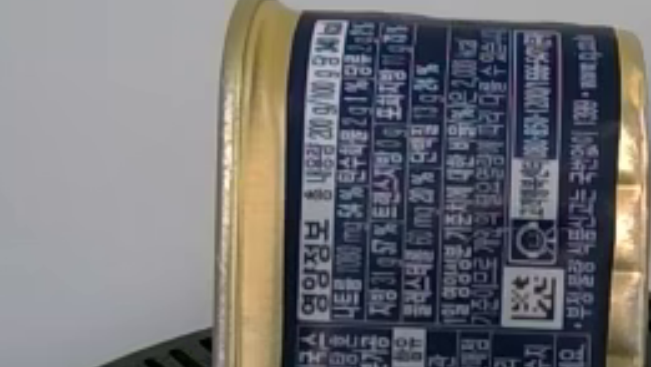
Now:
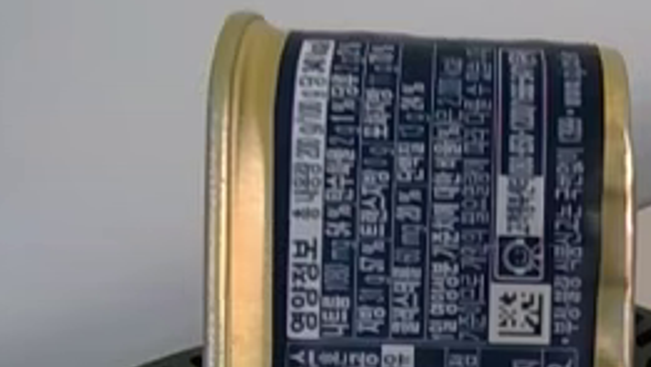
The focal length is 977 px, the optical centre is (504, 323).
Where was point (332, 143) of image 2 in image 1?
moved
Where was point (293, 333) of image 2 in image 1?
moved
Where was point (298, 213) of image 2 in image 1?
moved
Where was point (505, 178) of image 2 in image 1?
moved
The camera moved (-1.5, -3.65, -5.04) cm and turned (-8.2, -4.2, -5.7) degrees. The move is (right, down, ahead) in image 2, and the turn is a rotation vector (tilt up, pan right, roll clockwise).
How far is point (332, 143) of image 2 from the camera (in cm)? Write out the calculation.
Match in image 1: it moved, so can't triangulate
Depth by eye ≈ 10.4 cm
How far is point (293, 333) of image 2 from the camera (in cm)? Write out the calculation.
Match in image 1: it moved, so can't triangulate
Depth by eye ≈ 10.4 cm
